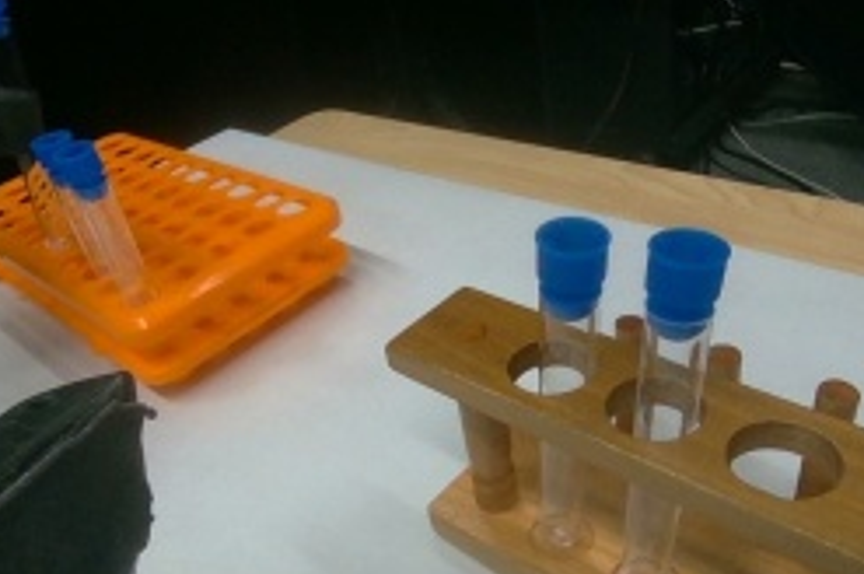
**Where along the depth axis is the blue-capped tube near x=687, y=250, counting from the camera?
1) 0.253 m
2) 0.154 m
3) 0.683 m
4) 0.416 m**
2

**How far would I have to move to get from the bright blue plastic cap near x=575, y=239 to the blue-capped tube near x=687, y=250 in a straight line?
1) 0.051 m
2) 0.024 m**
2

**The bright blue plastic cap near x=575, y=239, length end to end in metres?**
0.022 m

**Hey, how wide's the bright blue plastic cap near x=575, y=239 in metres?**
0.014 m

